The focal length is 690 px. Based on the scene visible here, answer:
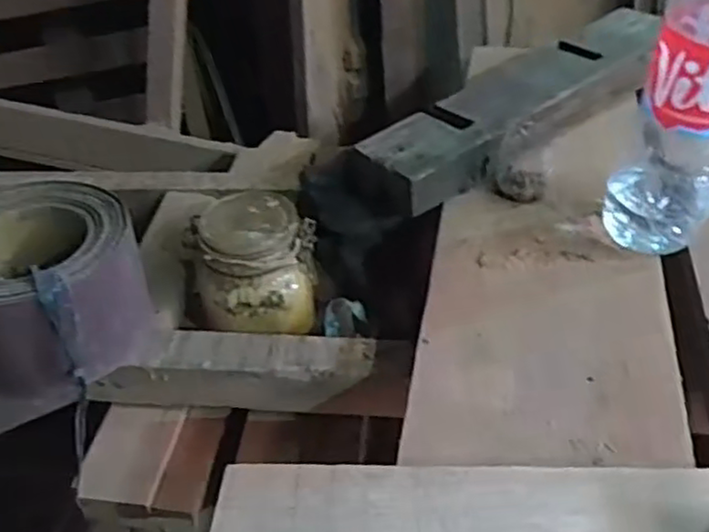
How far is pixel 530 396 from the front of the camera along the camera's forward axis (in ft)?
1.646

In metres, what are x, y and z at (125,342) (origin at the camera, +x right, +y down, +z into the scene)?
(-0.199, 0.067, 0.584)

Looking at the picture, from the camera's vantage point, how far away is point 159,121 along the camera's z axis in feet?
3.492

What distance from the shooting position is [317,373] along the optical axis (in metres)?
0.578

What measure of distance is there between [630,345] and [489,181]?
22.7 centimetres

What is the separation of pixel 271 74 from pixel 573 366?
820 millimetres

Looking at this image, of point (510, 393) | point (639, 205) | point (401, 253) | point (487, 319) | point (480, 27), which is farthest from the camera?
point (480, 27)

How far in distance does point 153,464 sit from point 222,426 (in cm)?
7.4

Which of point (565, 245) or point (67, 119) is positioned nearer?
point (565, 245)

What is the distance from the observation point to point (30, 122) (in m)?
1.015

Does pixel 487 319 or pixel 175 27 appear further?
pixel 175 27

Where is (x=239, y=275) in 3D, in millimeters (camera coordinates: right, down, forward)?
(-104, 9, 613)

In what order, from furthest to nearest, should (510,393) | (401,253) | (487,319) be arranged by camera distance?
1. (401,253)
2. (487,319)
3. (510,393)

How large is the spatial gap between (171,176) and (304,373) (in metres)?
0.338

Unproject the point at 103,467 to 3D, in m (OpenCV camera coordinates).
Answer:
(-0.218, 0.175, 0.580)

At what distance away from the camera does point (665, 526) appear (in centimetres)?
39.9

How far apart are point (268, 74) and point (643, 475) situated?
928 millimetres

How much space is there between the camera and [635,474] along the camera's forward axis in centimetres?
42.3

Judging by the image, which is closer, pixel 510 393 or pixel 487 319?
pixel 510 393

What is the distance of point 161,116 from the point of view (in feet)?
3.469

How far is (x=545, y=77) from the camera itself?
31.28 inches

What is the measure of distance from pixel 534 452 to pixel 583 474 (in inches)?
1.66

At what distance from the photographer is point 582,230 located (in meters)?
0.648
